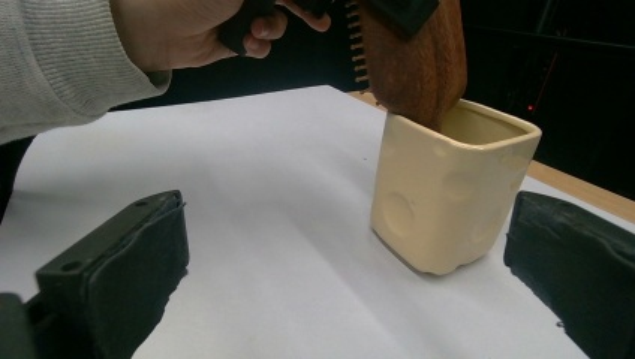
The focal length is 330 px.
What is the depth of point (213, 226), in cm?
28.2
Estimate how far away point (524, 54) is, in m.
1.484
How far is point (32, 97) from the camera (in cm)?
20.7
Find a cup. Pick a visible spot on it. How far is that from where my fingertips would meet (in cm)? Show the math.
Where the fingertips would meet: pixel (342, 198), depth ≈ 11.2 cm
Cup: pixel (453, 169), depth ≈ 19.1 cm
Forward = object depth - fingertip depth = 19.1 - 11.2 = 7.9 cm
Right of the fingertips ≈ 7.1 cm
Down from the fingertips ≈ -1.2 cm
Distance = √(forward² + right² + down²) = √(7.9² + 7.1² + (-1.2)²) = 10.7 cm
